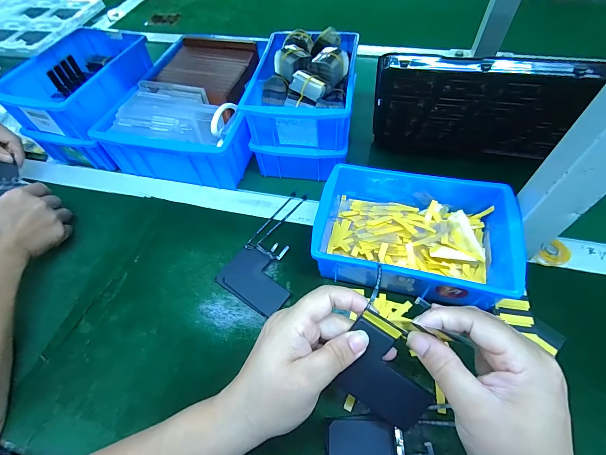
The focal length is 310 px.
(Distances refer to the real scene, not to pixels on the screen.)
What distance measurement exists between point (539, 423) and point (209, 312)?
29.4 centimetres

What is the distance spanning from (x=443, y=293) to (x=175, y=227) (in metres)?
0.338

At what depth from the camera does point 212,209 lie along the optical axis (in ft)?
1.412

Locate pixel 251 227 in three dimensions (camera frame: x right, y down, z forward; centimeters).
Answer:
(-6.7, 0.0, 40.3)

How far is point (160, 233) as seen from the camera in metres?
0.411

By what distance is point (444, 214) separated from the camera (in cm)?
37.7

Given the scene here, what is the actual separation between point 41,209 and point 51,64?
0.274 meters

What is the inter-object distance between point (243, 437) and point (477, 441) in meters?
0.138

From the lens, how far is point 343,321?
22.8 centimetres

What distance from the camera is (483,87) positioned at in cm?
28.2

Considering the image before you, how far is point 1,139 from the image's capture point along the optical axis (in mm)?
435

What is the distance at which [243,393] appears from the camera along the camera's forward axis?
7.78 inches

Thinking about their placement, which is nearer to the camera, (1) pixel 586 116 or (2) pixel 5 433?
(1) pixel 586 116

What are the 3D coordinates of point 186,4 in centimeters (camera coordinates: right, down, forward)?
(-33.8, -64.8, 89.2)

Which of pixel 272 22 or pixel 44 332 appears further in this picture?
pixel 272 22

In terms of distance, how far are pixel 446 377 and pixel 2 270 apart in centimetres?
42.7

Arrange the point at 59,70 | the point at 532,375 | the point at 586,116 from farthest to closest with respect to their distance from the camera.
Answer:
the point at 59,70
the point at 586,116
the point at 532,375

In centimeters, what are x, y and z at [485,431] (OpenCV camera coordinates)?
(9.9, 11.1, 16.8)

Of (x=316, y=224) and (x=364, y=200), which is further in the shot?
(x=364, y=200)

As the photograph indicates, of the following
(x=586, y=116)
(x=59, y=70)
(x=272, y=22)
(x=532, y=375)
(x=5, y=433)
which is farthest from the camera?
(x=272, y=22)

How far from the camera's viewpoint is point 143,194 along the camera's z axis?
0.456 metres

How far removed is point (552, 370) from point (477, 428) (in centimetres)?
5.2

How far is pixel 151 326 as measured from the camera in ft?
1.113
